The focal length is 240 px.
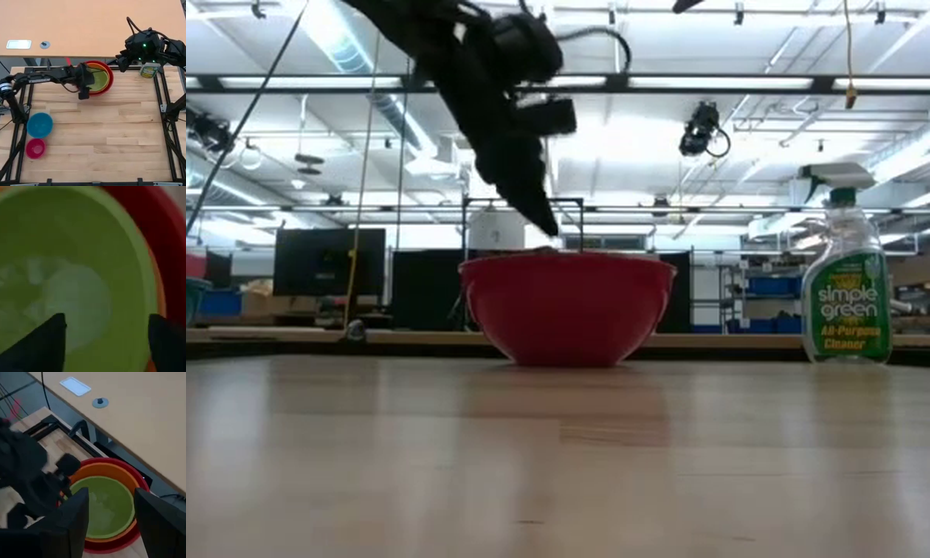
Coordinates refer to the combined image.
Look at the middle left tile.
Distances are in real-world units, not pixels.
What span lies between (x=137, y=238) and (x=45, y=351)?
0.10m

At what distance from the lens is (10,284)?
0.777 feet

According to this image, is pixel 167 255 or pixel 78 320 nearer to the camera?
pixel 167 255

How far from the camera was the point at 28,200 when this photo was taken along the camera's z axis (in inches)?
8.00

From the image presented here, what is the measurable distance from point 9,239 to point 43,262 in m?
0.04

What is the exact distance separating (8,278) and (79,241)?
82mm

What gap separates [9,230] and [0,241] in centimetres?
1.3

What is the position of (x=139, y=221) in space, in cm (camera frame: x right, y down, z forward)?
(3.5, -4.4, 18.1)

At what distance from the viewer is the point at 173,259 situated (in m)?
0.16

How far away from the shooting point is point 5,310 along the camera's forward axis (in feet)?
0.77

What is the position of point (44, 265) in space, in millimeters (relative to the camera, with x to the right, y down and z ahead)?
(-49, -14, 241)

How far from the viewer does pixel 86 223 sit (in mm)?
199

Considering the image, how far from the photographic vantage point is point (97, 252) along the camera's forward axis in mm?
211

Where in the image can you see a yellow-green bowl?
(45, 246)

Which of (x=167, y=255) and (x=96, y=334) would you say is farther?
(x=96, y=334)

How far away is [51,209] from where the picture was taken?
20.7 centimetres

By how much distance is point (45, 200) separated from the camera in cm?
20.2

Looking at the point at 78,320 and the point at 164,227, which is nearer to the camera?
the point at 164,227
